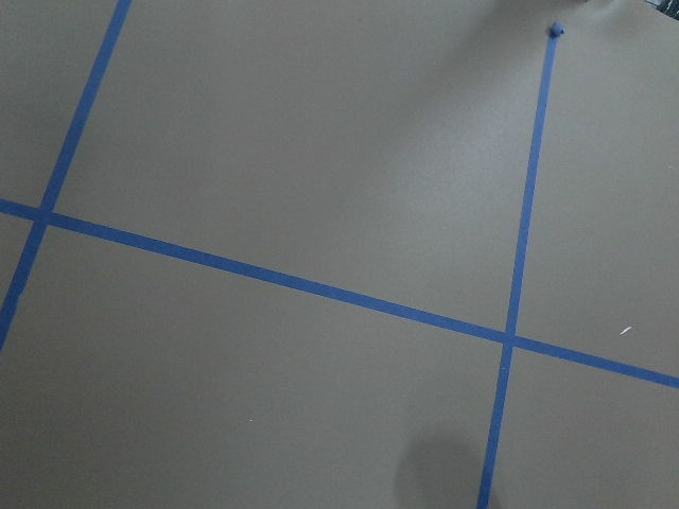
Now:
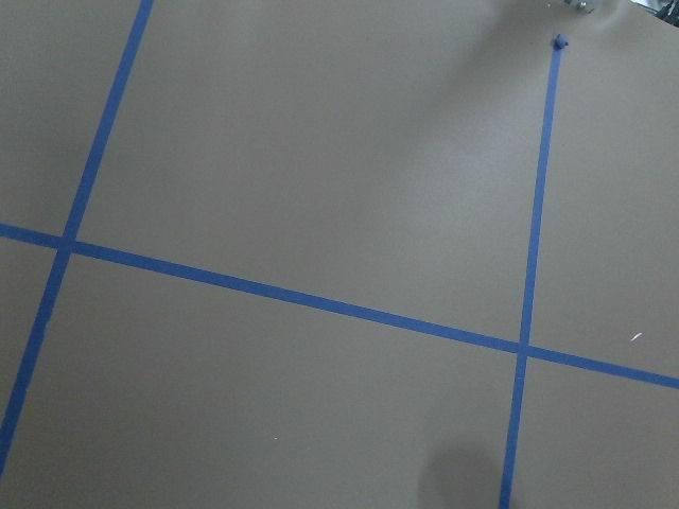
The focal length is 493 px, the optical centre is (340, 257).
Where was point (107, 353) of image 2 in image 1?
[81, 328]
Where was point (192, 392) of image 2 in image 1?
[166, 371]
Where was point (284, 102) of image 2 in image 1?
[272, 80]
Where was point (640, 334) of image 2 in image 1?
[630, 327]
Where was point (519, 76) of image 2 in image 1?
[513, 63]
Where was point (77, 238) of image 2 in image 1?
[54, 210]
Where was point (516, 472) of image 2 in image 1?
[498, 464]
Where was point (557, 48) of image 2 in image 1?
[553, 36]
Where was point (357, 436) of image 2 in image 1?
[335, 421]
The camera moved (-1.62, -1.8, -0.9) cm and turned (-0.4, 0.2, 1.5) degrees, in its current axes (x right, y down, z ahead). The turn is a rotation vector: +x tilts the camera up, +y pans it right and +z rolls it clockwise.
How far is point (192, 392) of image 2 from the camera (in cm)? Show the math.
Match in image 1: (166, 371)
Lens distortion: small
Without the rotation = (166, 371) rotated by (0.4, -0.2, -1.5) degrees = (167, 372)
Parallax in x = 167 - 192 = -25 px
Pixels from centre = 167 - 340 = -173 px
Depth = (focal length × move right - pixels from centre × move ahead) / parallax = (493 × (-1.62) - (-173) × (-0.9)) / (-25) = (-798.66 - 155.7) / (-25) = -954.36 / (-25) = 38.2 cm
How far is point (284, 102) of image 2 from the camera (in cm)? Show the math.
Match in image 1: (272, 80)
Lens distortion: small
Without the rotation = (272, 80) rotated by (0.4, -0.2, -1.5) degrees = (265, 78)
Parallax in y = 78 - 102 = -24 px
Pixels from centre = 78 - 257 = -179 px
Depth = (focal length × move down - pixels from centre × move ahead) / parallax = (493 × (-1.8) - (-179) × (-0.9)) / (-24) = (-887.4 - 161.1) / (-24) = -1048.5 / (-24) = 43.7 cm
